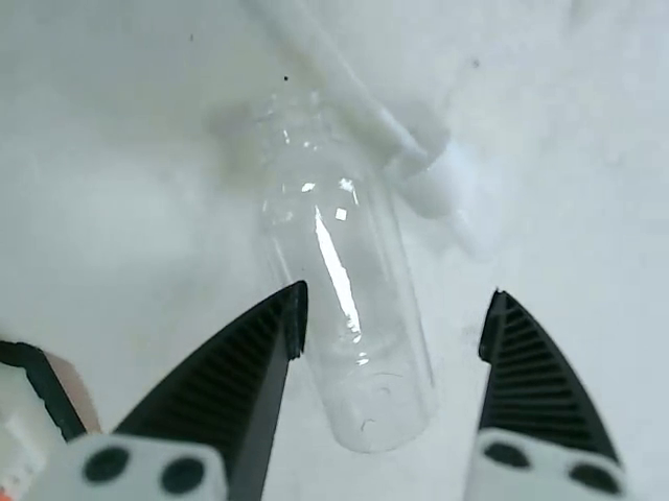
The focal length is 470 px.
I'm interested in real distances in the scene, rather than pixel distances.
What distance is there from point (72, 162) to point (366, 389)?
0.428 ft

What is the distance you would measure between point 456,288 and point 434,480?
9.5cm

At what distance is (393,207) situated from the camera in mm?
156

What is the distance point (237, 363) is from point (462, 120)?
0.10 m

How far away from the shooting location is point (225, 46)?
13.5cm

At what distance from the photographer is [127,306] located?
168 mm

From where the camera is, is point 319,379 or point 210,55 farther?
point 319,379

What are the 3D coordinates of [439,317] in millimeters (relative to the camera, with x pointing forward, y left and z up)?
(175, -35, -25)

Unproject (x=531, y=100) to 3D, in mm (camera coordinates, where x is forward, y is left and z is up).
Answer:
(145, -58, 46)

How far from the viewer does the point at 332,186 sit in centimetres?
15.4

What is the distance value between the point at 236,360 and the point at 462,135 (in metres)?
0.10

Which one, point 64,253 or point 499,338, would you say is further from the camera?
point 64,253

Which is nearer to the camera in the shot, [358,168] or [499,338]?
[499,338]

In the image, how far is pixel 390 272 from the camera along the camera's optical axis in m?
0.17

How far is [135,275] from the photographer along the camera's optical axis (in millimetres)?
163

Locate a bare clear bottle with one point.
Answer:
(350, 314)

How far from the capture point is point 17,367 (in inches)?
6.73

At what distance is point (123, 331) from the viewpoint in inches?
6.75
